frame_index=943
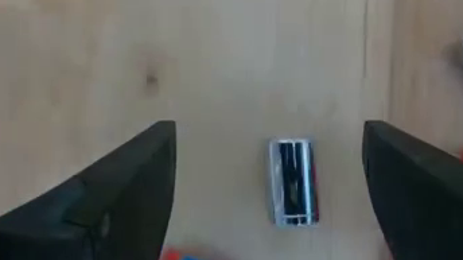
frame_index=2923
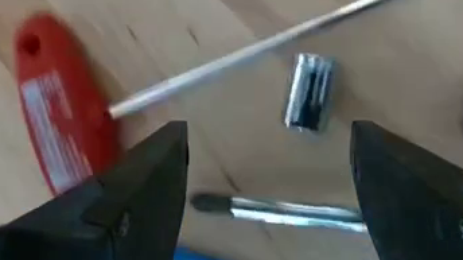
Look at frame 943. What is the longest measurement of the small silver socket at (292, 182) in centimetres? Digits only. 2.8
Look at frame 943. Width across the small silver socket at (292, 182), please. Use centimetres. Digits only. 1.5
